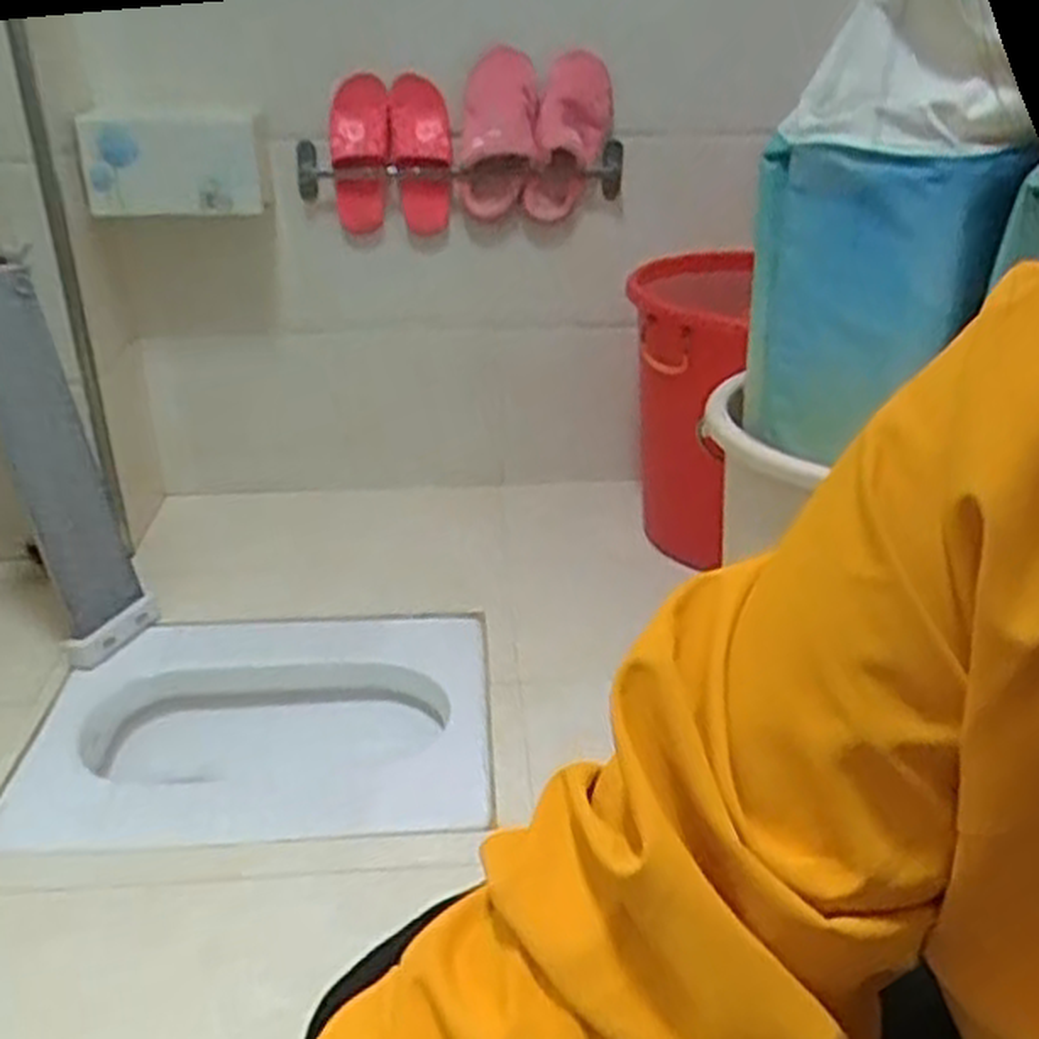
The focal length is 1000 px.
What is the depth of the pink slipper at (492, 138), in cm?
137.8
